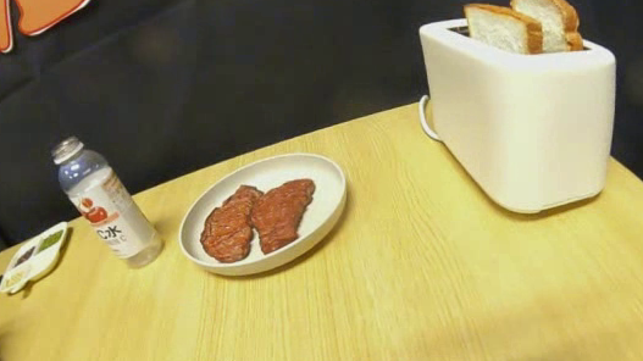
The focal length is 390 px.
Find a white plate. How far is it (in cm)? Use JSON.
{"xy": [286, 167], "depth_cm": 50.0}
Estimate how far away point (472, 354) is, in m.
0.244
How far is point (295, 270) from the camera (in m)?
0.377
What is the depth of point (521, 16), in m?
0.225
